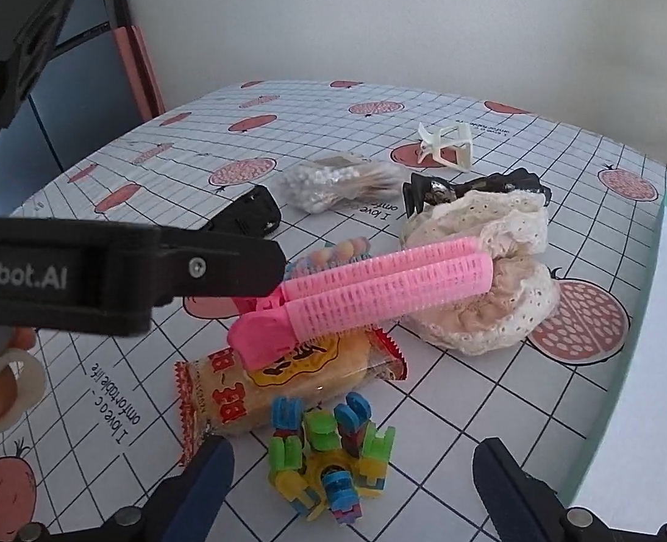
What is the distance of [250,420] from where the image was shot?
0.443 ft

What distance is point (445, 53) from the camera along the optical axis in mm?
530

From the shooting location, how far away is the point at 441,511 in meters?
0.112

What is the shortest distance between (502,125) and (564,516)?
0.424 meters

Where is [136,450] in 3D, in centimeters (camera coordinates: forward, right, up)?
(15.0, -9.9, -8.3)

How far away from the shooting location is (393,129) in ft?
1.303

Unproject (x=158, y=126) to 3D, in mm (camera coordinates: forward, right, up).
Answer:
(673, -354, 310)

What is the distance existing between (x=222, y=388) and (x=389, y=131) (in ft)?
1.103

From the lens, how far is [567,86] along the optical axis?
16.36 inches

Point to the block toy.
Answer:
(328, 467)

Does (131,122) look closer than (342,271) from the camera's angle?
No

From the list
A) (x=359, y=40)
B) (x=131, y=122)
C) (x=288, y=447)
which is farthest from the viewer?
(x=131, y=122)

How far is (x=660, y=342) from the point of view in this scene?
5.47 inches

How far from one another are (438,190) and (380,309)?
109 mm

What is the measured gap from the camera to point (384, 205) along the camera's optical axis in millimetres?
272

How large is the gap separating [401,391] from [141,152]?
579mm

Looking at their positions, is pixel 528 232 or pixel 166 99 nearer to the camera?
pixel 528 232

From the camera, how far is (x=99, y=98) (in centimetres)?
123.5

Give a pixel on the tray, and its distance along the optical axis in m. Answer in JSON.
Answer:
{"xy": [642, 336], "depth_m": 0.117}
